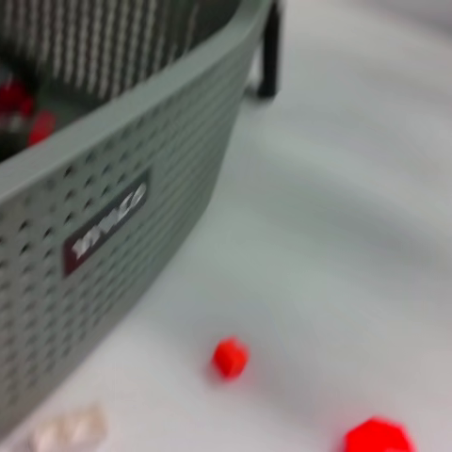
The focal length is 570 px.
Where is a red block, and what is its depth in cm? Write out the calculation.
Pixel: (379, 435)
Edges: (347, 435), (407, 435)
Span in pixels = 407 - 347 = 60 px
Physical span ≈ 3.0 cm
Distance = focal length · physical span / span in pixels = 570 · 3.0 / 60 = 28.5 cm
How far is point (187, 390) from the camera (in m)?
0.298
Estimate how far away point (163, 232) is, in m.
0.299
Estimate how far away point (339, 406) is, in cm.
30.9
